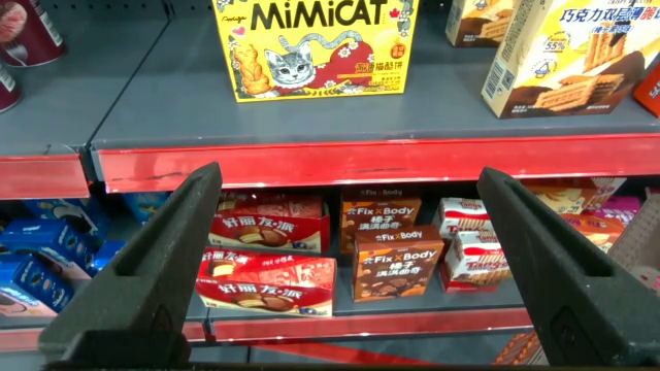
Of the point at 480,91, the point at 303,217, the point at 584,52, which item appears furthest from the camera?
the point at 303,217

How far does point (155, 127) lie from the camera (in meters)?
0.32

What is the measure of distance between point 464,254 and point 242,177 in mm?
501

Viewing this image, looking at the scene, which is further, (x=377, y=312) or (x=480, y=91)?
(x=377, y=312)

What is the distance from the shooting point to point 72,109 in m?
0.34

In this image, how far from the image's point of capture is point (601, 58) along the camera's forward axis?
1.000 feet

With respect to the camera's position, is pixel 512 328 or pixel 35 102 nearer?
pixel 35 102

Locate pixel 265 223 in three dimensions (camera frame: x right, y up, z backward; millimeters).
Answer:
(-120, -73, -639)

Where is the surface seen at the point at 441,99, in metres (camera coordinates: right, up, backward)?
(0.127, 0.096, -0.378)

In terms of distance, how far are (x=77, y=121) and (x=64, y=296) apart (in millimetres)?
461

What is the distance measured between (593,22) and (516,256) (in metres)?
0.29

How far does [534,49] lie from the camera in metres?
0.29

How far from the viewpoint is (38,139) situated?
303mm

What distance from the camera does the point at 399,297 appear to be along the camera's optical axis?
28.89 inches

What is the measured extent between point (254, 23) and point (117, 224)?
0.64 m

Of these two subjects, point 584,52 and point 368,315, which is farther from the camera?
point 368,315

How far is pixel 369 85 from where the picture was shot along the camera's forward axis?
0.37 meters

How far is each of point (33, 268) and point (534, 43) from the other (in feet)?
2.52

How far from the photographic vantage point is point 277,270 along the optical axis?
0.54 metres

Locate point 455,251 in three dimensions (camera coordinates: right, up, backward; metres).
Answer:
(0.255, -0.136, -0.680)

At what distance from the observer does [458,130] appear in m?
0.34

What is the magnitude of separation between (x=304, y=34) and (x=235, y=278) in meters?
0.39

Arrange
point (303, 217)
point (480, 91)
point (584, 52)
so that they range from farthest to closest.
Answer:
point (303, 217), point (480, 91), point (584, 52)
